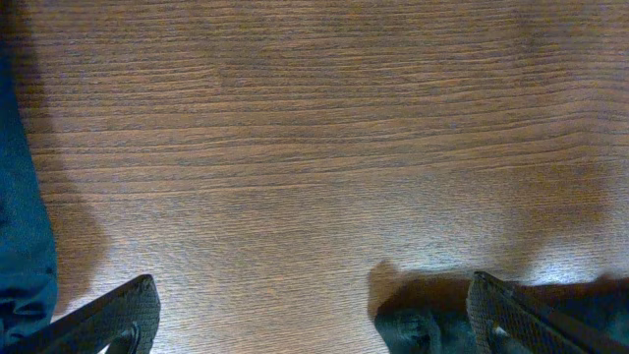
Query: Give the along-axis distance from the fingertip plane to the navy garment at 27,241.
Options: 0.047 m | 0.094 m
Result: 0.047 m
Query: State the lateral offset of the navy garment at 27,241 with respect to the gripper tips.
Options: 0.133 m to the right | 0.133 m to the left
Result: 0.133 m to the left
